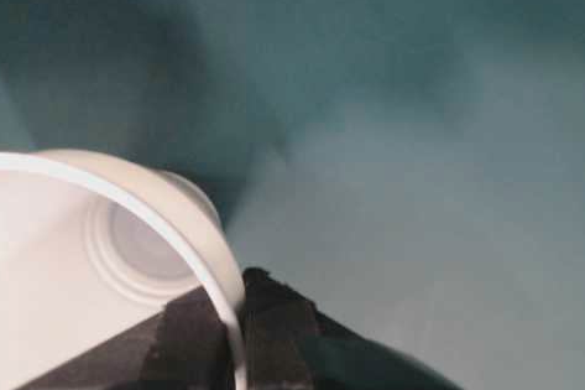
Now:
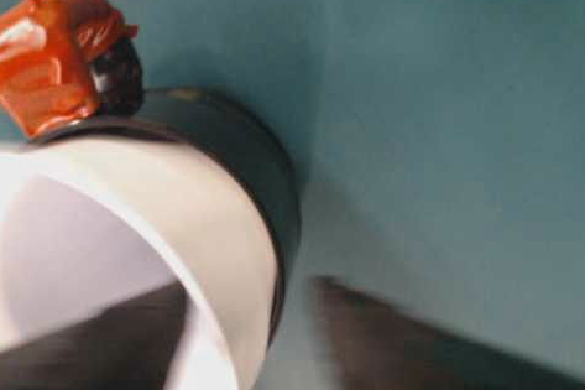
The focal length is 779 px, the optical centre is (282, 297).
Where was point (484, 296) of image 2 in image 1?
[263, 9]
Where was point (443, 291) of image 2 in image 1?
[211, 14]
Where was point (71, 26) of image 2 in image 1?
out of view
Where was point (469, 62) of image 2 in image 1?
out of view
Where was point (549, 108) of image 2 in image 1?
out of view
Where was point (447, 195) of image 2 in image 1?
out of view
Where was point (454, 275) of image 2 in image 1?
out of view
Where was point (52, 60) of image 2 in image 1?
out of view
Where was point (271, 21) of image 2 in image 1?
out of view
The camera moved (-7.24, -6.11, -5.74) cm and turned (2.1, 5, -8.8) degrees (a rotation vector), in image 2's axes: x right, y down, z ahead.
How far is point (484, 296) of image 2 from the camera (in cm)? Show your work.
Same point in image 1: (263, 9)
Lens distortion: small
Without the rotation = (263, 9) rotated by (-2.1, -5, 8.8) degrees = (237, 35)
Parallax in y = 35 − 296 = -261 px
Pixels from centre = 35 − 297 = -262 px
Depth = (focal length × move down − pixels from centre × move ahead) / parallax = (779 × (-6.11) − (-262) × (-5.74)) / (-261) = (-4759.69 − 1503.88) / (-261) = -6263.57 / (-261) = 24.0 cm
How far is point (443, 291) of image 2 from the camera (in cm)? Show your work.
Same point in image 1: (211, 14)
Lens distortion: small
Without the rotation = (211, 14) rotated by (-2.1, -5, 8.8) degrees = (185, 31)
Parallax in y = 31 − 291 = -260 px
Pixels from centre = 31 − 297 = -266 px
Depth = (focal length × move down − pixels from centre × move ahead) / parallax = (779 × (-6.11) − (-266) × (-5.74)) / (-260) = (-4759.69 − 1526.84) / (-260) = -6286.53 / (-260) = 24.2 cm
